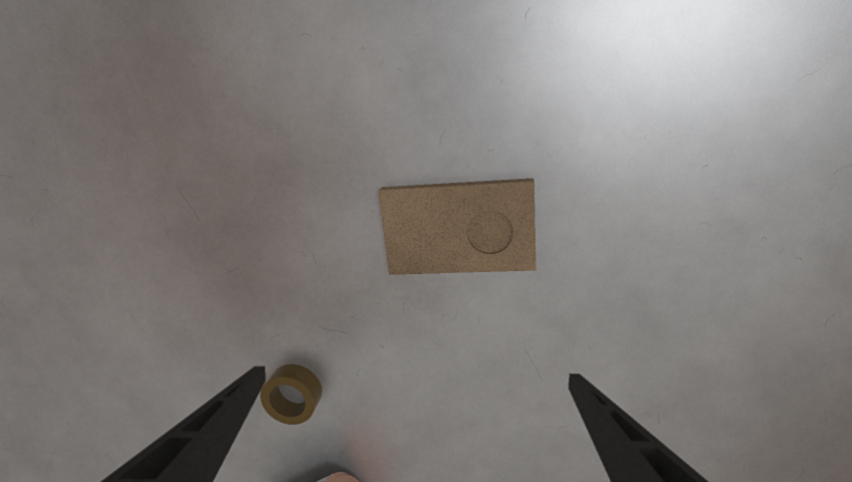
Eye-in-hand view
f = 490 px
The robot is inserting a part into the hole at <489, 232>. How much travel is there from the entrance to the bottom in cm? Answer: 0.3
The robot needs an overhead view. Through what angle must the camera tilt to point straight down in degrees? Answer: 20
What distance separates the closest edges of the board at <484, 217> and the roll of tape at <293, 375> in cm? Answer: 12.2
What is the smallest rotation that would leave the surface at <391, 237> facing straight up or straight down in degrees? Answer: 0
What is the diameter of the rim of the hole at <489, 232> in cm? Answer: 3.3
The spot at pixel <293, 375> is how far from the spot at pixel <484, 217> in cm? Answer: 20.8
